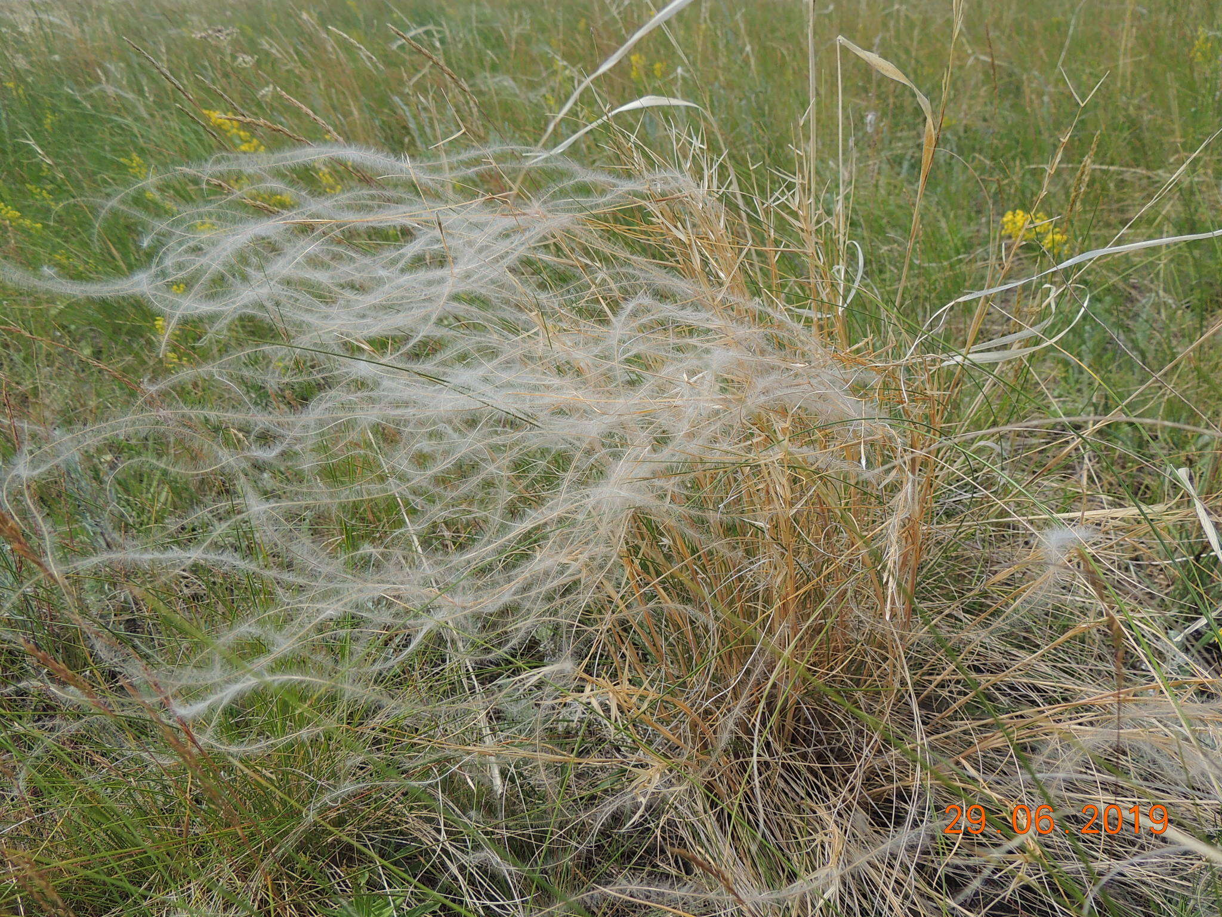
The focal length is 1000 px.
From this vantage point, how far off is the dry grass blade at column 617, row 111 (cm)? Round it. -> The depth is 73 cm.
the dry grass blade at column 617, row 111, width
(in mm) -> I'd put it at 5 mm.
